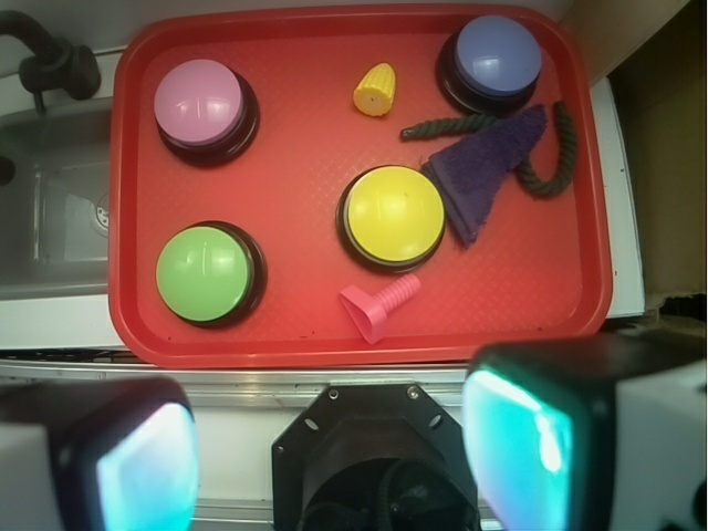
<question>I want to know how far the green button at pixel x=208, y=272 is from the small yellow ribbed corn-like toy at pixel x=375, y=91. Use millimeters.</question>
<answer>192 millimeters</answer>
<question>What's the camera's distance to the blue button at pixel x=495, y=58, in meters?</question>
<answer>0.279 meters</answer>
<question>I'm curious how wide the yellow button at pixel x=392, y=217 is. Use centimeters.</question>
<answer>7.6 centimeters</answer>
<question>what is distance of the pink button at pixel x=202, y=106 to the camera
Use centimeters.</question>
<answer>27.5 centimeters</answer>
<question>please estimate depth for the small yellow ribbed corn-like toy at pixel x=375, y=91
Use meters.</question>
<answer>0.287 meters</answer>
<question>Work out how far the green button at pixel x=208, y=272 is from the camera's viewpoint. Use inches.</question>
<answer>10.4 inches</answer>
